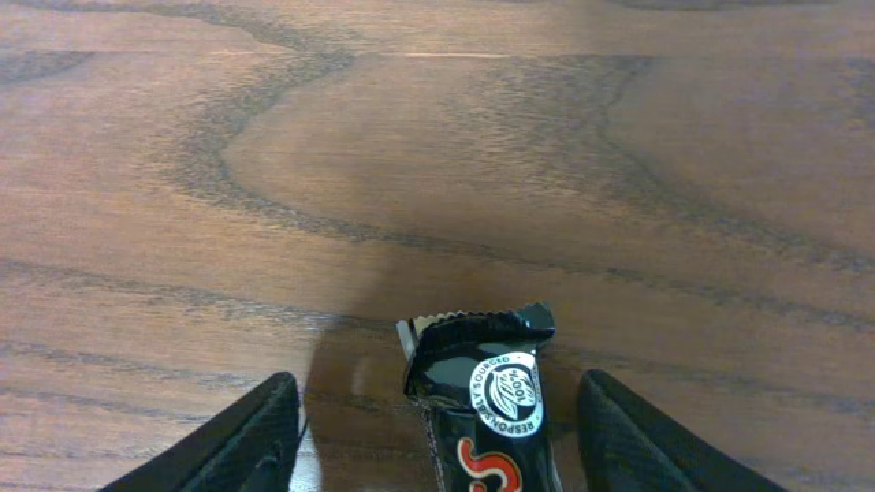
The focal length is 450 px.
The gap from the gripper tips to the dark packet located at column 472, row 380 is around 0.7 in.
